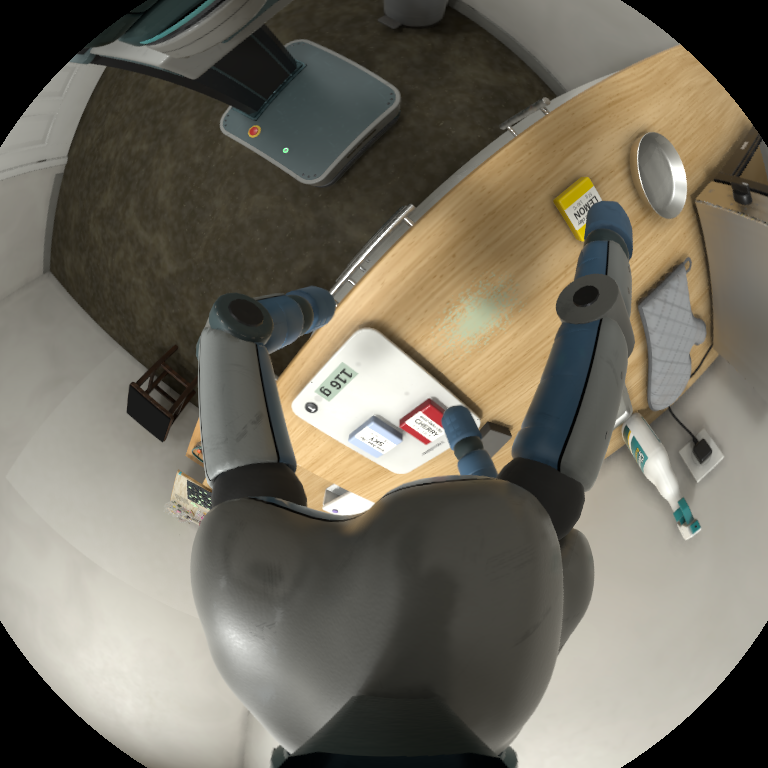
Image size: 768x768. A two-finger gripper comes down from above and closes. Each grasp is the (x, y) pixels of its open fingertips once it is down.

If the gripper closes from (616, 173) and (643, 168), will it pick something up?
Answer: Yes

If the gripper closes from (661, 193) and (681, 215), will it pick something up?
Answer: Yes

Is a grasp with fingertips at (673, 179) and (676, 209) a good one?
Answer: No

